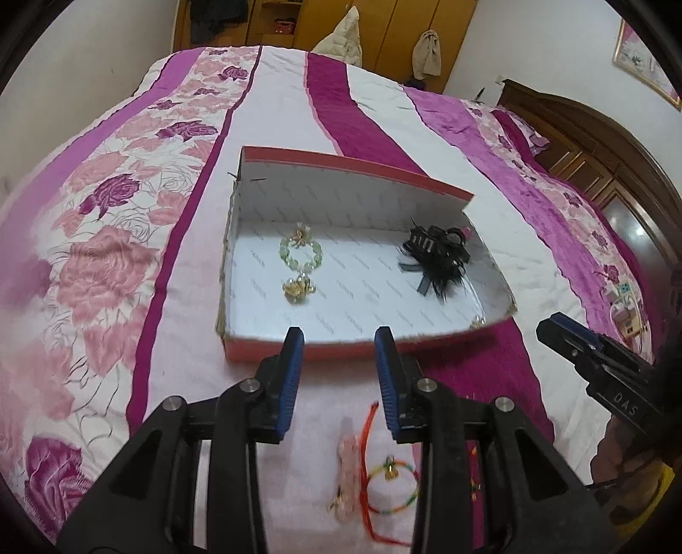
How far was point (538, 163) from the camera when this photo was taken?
100.1 centimetres

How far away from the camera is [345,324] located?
0.714ft

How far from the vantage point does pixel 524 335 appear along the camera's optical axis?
0.261m

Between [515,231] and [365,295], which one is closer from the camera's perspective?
[365,295]

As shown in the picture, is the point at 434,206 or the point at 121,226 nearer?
the point at 121,226

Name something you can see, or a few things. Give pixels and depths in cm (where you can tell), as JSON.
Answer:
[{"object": "multicolour bangle", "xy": [394, 488]}, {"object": "black feather hair clip", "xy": [435, 254], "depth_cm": 27.5}, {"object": "wooden headboard", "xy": [597, 145]}, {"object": "green bead bracelet", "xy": [301, 252]}, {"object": "gold brooch", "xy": [299, 290], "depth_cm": 22.6}, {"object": "red cord", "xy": [363, 450]}]

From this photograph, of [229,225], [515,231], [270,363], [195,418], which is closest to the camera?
[195,418]

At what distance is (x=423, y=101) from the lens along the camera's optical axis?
0.945 m

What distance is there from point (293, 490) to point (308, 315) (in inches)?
5.45

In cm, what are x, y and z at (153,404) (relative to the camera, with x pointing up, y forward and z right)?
(-9.2, 13.1, -12.6)

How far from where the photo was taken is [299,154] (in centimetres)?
21.9

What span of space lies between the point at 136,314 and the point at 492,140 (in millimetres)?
1468

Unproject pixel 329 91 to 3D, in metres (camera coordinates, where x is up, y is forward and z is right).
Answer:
(0.660, 0.799, -0.025)

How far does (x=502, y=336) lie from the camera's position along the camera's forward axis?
0.836 ft

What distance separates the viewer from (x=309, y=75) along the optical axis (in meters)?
0.808

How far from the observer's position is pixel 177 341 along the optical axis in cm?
16.7

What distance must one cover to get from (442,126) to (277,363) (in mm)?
1118

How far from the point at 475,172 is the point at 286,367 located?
2.332 feet
